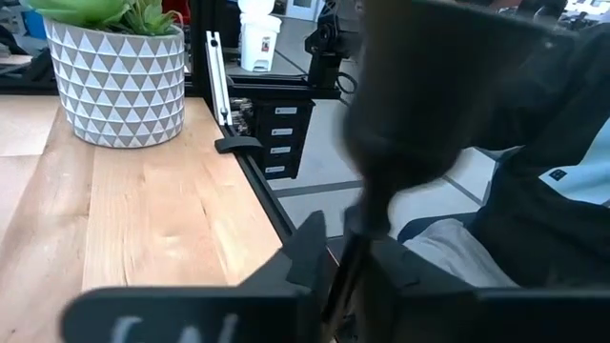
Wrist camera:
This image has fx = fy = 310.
Query: As seen in the photo, which lies farther from the camera: pixel (444, 266) or pixel (406, 149)?
Result: pixel (444, 266)
Query: Compute the depth of pixel (112, 268) in camera coordinates. Roughly is fine.
Result: 225mm
Query: What is the direct line distance between pixel (112, 268) and pixel (532, 140)? Roughly is fine.
Result: 661mm
Query: Which is further into the scene, pixel (271, 212) or pixel (579, 202)?
Result: pixel (579, 202)
Query: Pick the nearer of pixel (346, 294) and pixel (532, 140).
Result: pixel (346, 294)
Query: Not the pixel distance, the real one: how far is pixel (346, 294) from pixel (579, 202)? Roughly is fine.
Result: 532mm
